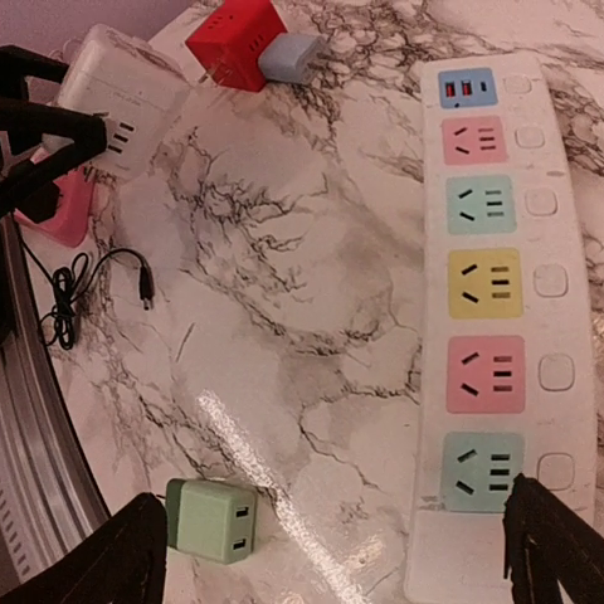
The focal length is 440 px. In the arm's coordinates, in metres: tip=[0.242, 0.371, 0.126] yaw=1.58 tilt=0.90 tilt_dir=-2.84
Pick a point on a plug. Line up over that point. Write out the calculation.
Plug: at (212, 515)
Going straight down, the gripper lands at: (411, 491)
Gap right in the image ≈ -0.095 m
Gap up in the image ≈ -0.013 m
Image right, in the arm's axes = (cos(yaw), sin(yaw)) = (cos(1.58), sin(1.58)) = (-0.009, 1.000)
Image up, in the arm's axes = (-sin(yaw), cos(yaw)) = (-1.000, -0.009)
Move = gap right · image right + gap up · image up = -0.095 · (-0.009, 1.000) + (-0.013) · (-1.000, -0.009) = (0.014, -0.095) m
Target = tip + move = (0.242, 0.371) + (0.014, -0.095) = (0.256, 0.276) m
Length of the move = √(0.014² + (-0.095)²) = 0.096 m
Lined up before the move (within 0.02 m)? 0.096 ≥ 0.02, so no
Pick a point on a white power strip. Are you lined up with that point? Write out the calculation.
White power strip: at (507, 355)
Going straight down, the gripper lands at: (411, 491)
Gap right in the image ≈ 0.052 m
Gap up in the image ≈ 0.056 m
Image right, in the arm's axes = (cos(yaw), sin(yaw)) = (cos(1.58), sin(1.58)) = (-0.009, 1.000)
Image up, in the arm's axes = (-sin(yaw), cos(yaw)) = (-1.000, -0.009)
Move = gap right · image right + gap up · image up = 0.052 · (-0.009, 1.000) + 0.056 · (-1.000, -0.009) = (-0.056, 0.051) m
Target = tip + move = (0.242, 0.371) + (-0.056, 0.051) = (0.186, 0.422) m
Length of the move = √((-0.056)² + 0.051²) = 0.076 m
Lined up (within 0.02 m)? 0.076 ≥ 0.02, so no
